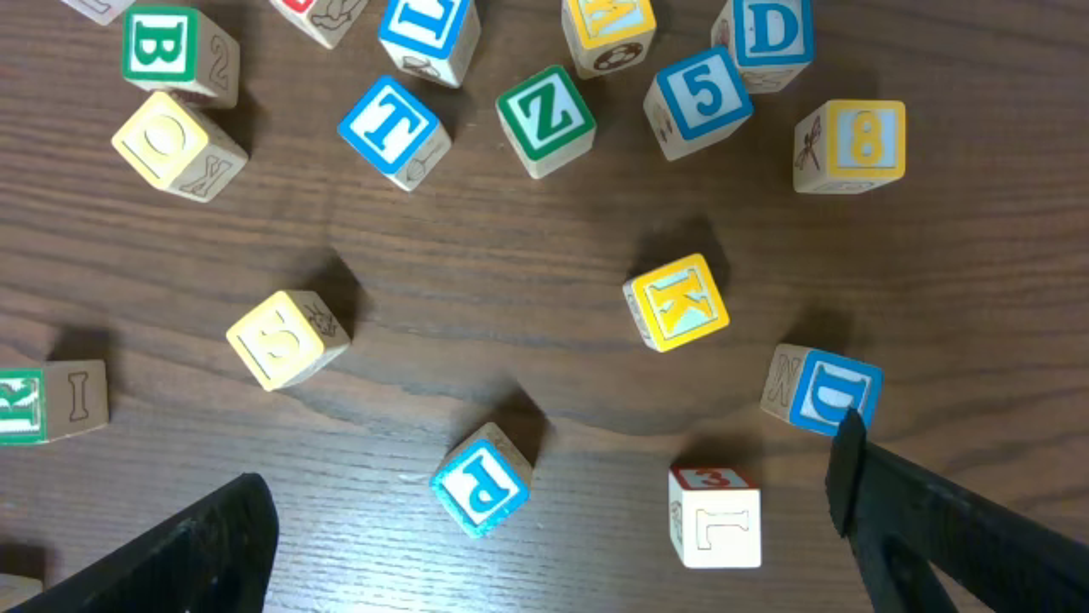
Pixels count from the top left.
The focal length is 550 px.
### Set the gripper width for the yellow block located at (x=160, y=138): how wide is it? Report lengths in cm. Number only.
3.1

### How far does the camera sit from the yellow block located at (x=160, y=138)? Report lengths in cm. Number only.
21.7

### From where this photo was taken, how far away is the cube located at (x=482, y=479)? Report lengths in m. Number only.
0.214

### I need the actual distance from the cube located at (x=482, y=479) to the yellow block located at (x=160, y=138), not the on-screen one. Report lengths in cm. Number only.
18.5

